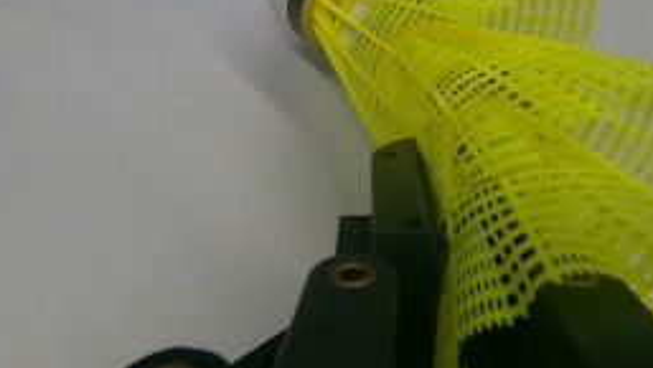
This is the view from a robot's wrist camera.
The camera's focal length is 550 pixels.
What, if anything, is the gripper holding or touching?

The gripper appears to be grasping the skirt of a yellow shuttlecock.

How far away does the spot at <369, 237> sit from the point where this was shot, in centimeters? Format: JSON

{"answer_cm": 8.2}

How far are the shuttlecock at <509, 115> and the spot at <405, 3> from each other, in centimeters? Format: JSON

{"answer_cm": 3.6}

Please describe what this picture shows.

A black robotic gripper is positioned at a yellow shuttlecock with a mesh skirt, against a plain light grey surface.

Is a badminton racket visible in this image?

No, none is visible.

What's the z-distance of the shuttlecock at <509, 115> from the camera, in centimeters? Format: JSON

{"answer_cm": 8.5}

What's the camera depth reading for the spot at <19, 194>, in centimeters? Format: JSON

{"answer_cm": 13.5}

